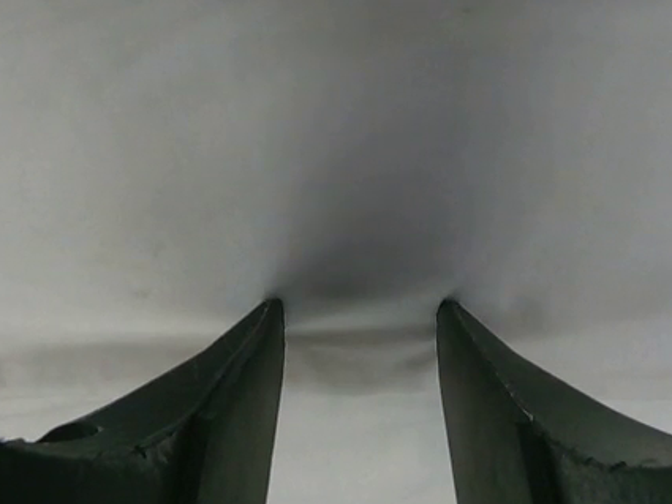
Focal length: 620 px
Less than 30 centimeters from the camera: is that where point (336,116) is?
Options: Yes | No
Yes
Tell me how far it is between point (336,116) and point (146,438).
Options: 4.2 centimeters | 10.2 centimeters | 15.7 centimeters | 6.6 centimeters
6.6 centimeters
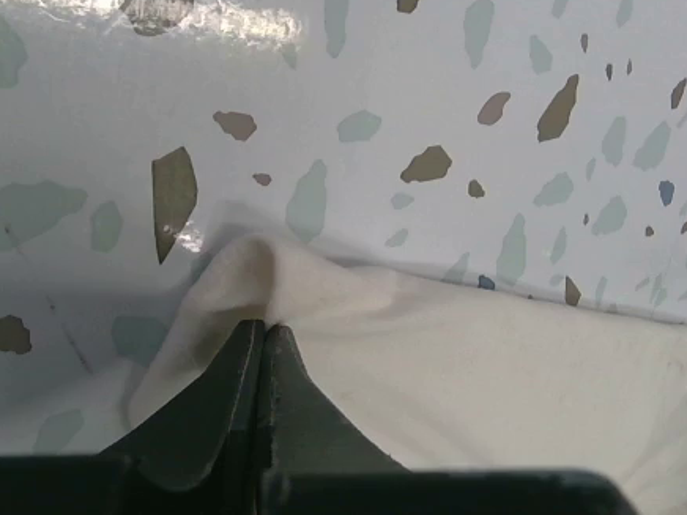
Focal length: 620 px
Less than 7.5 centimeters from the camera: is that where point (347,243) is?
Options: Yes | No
No
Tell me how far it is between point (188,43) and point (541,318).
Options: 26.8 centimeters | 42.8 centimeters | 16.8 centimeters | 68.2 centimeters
16.8 centimeters
